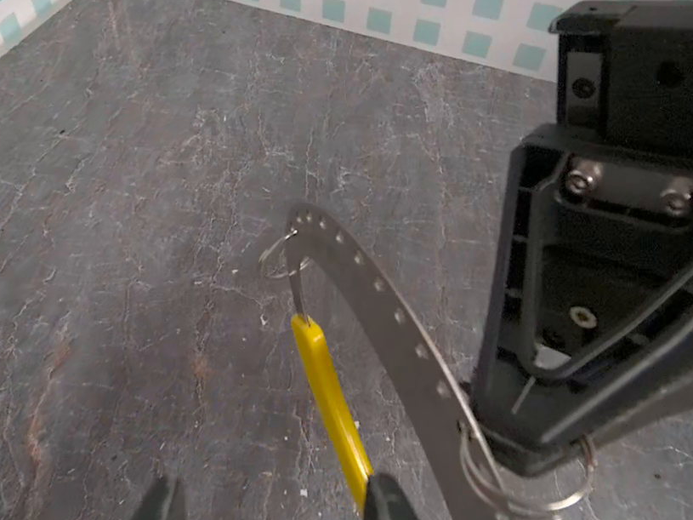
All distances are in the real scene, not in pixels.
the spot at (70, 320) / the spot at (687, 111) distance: 39.3cm
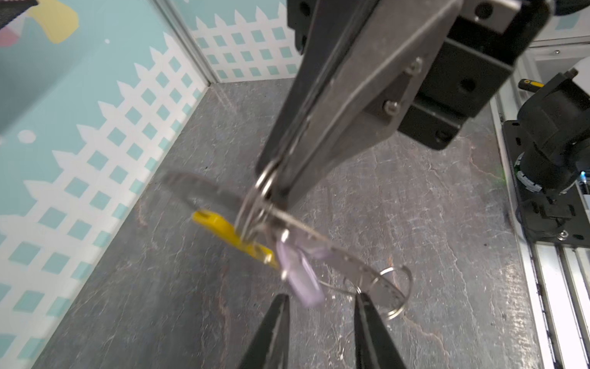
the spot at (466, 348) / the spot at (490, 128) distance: 32.4cm
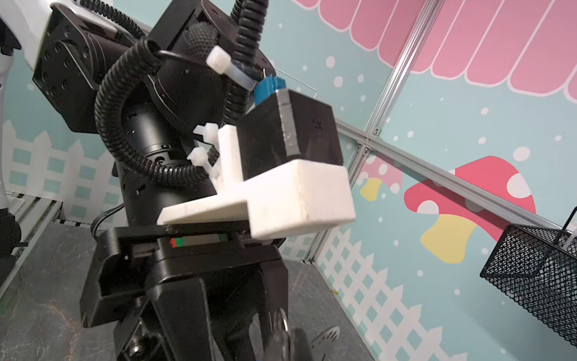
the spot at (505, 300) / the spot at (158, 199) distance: 62.2cm
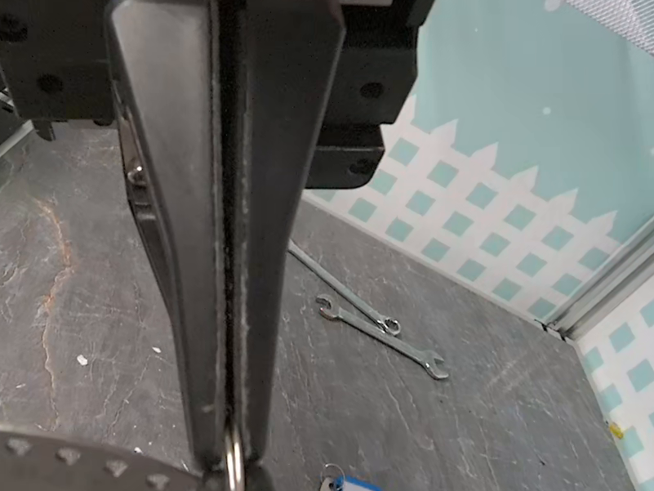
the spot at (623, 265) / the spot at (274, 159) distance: 80.7cm
